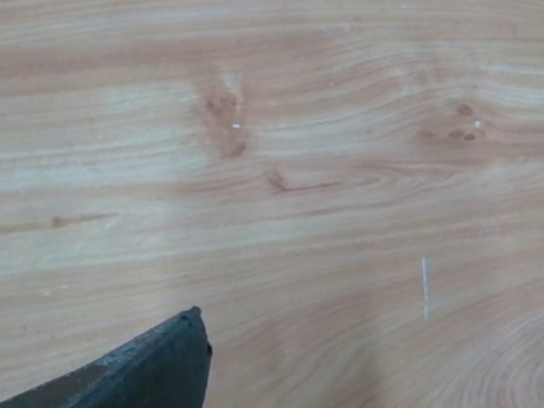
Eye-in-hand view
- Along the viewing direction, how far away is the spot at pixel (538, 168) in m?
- 0.257 meters
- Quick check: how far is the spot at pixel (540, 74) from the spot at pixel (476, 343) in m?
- 0.114 meters
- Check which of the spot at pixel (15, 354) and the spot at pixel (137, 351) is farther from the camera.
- the spot at pixel (15, 354)
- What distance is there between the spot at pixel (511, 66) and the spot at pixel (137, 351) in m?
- 0.208 meters
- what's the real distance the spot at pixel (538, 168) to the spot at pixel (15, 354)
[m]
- 0.198 meters
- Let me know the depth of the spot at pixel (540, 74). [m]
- 0.269 meters
